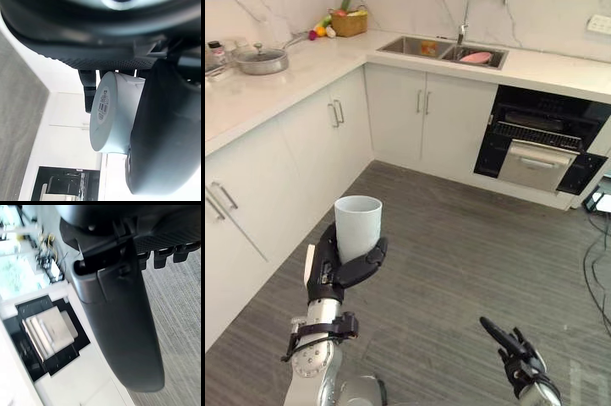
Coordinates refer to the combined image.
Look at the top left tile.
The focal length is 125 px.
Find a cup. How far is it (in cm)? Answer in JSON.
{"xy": [113, 117], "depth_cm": 7.4}
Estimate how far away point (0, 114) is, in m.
0.968
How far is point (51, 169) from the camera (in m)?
1.240
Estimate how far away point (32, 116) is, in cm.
133.6
